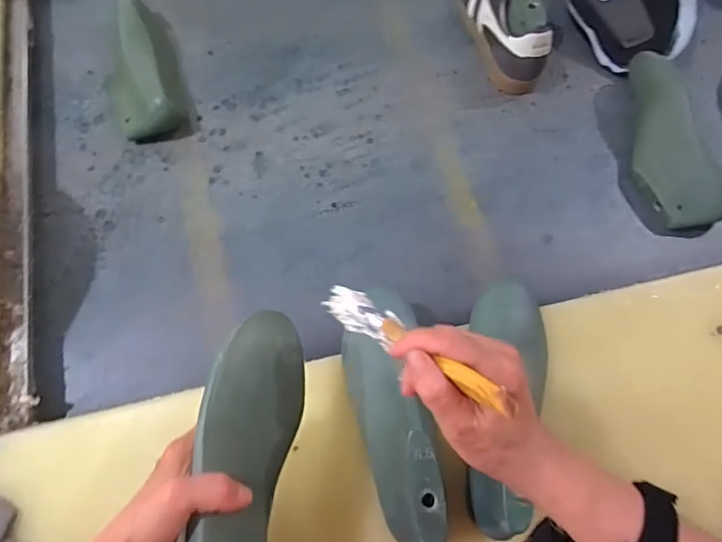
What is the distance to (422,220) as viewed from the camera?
0.667m

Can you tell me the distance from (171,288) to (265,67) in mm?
366

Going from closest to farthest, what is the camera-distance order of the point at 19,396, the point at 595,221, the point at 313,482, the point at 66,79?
the point at 313,482
the point at 19,396
the point at 595,221
the point at 66,79

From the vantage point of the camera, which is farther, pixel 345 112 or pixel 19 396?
pixel 345 112

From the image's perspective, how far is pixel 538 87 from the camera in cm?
73.2

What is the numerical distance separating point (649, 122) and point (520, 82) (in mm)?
178

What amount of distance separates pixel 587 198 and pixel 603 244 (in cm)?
7.4

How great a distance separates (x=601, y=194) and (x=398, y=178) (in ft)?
0.920

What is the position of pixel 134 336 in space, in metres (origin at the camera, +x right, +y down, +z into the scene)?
(-0.281, 0.081, 0.619)

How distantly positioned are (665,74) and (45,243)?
0.845m

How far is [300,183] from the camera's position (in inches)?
26.88

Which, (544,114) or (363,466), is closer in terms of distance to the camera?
(363,466)

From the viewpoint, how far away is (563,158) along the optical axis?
2.281 ft

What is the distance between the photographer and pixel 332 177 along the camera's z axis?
0.686 metres

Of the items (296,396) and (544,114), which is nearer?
(296,396)

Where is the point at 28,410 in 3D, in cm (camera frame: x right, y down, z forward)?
(-36.6, 15.4, 55.0)

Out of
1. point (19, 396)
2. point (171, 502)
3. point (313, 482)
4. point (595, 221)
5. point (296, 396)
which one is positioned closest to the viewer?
point (171, 502)

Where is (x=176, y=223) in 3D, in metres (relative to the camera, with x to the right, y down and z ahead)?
(-0.249, -0.064, 0.669)

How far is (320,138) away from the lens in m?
0.705

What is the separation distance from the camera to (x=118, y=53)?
700 millimetres

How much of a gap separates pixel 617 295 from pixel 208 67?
0.653 metres

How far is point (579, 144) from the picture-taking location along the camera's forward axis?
70.1cm

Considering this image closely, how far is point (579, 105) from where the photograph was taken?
71.8 centimetres
